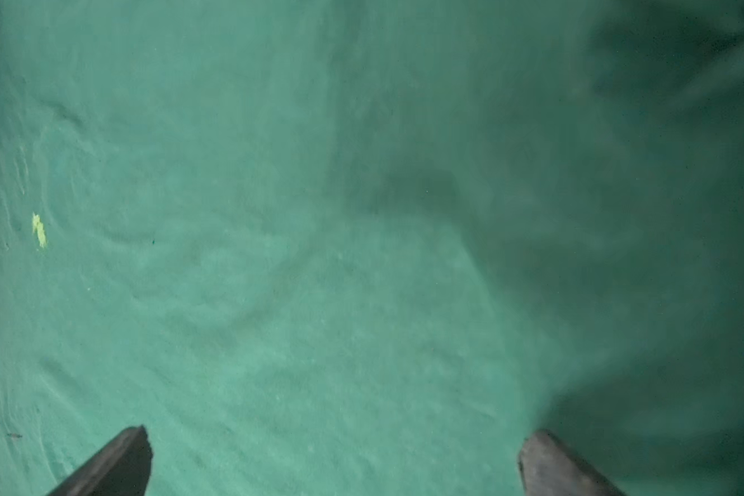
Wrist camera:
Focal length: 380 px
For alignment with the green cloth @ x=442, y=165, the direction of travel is right.
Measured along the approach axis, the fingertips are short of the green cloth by 0.060 metres.
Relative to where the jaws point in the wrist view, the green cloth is 0.048 metres up.
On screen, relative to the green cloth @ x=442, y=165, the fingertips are lower.
